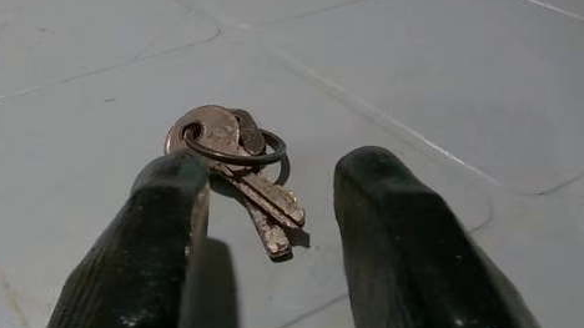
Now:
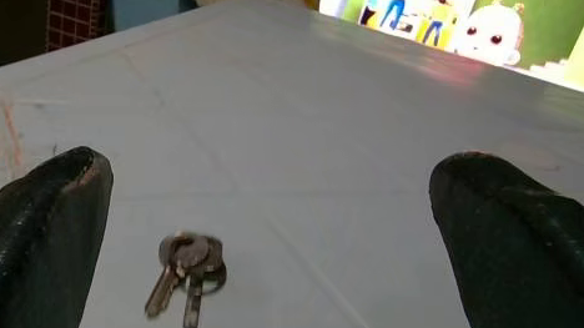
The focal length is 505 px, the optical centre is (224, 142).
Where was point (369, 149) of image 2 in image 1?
out of view
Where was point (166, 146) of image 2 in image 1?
[112, 2]
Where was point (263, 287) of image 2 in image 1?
[298, 147]
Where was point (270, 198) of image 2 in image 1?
[270, 29]
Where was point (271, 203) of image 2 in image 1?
[274, 35]
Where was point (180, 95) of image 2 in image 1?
out of view
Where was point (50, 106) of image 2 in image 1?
out of view
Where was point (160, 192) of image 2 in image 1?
[115, 60]
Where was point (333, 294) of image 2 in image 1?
[401, 130]
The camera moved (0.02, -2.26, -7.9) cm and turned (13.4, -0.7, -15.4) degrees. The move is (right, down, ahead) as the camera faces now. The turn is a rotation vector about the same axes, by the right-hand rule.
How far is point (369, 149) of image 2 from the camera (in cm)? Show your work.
Same point in image 1: out of view, so can't triangulate
Depth ≈ 37.1 cm
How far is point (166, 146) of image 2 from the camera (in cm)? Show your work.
Same point in image 1: (112, 2)
Lens distortion: small
With the camera's turn undone = (112, 2) rotated by (-13.4, 0.7, 15.4) degrees = (147, 100)
Shift in y = 100 - 146 = -46 px
Pixels from centre = 100 - 142 = -42 px
Depth = (focal length × move down - pixels from centre × move ahead) / shift = (505 × (-2.26) - (-42) × (-7.9)) / (-46) = (-1141.3 - 331.8) / (-46) = -1473.1 / (-46) = 32.0 cm
